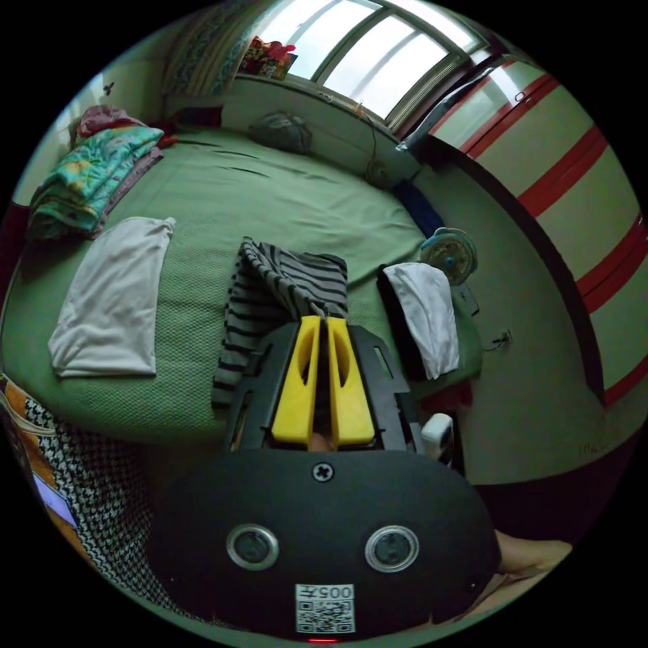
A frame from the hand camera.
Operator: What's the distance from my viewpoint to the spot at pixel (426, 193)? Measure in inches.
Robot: 61.1 inches.
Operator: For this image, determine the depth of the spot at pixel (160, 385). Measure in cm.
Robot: 30.3 centimetres.
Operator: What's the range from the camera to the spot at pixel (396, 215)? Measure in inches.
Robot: 51.2 inches.
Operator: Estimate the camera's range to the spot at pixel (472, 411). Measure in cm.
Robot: 124.6 centimetres.
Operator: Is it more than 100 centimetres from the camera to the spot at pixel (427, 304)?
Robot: No.
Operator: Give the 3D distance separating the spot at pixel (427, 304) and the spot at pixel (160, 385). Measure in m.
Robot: 0.776 metres.
